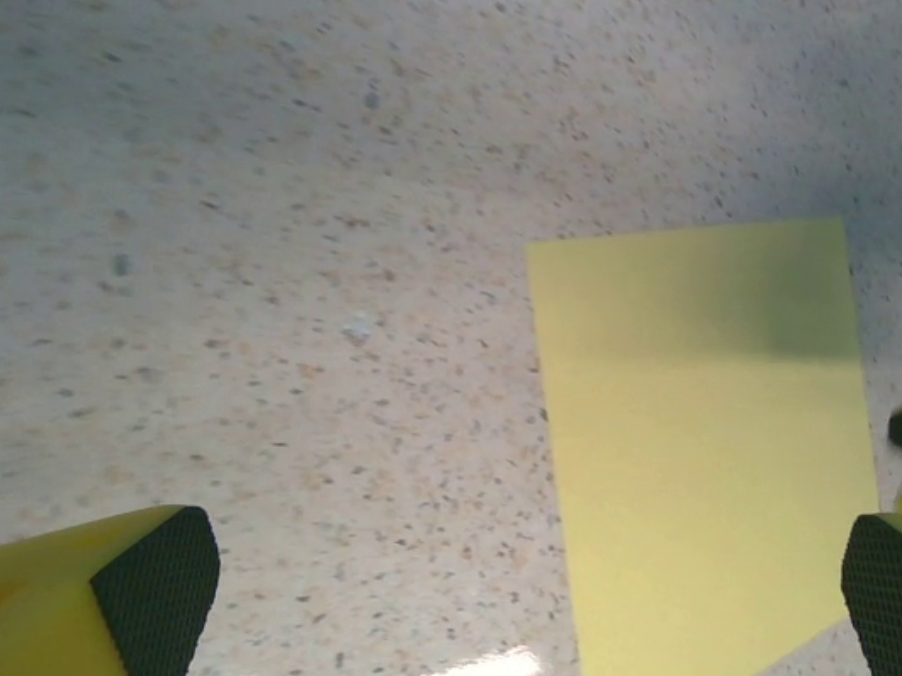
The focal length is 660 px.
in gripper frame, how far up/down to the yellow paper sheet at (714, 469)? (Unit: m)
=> 0.114 meters down
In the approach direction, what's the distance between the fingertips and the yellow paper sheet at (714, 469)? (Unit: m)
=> 0.144 meters
